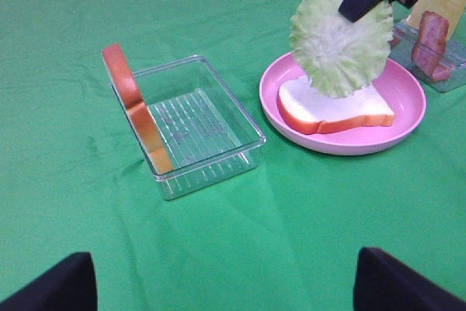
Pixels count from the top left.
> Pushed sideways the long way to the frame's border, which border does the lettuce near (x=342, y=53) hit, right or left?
left
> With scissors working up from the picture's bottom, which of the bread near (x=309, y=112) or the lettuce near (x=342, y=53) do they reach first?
the bread
